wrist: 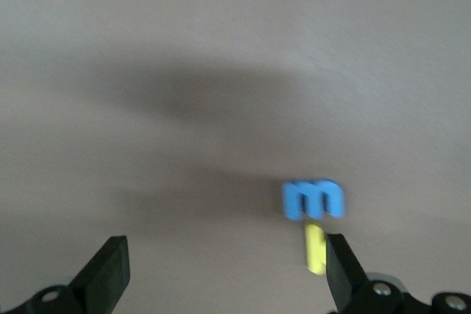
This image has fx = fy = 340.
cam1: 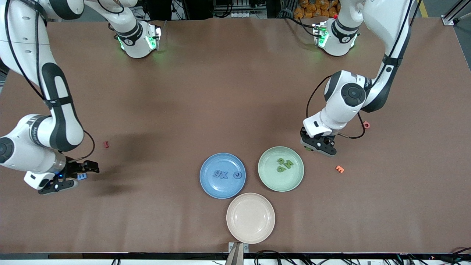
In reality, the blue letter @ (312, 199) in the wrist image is 0.025 m wide.
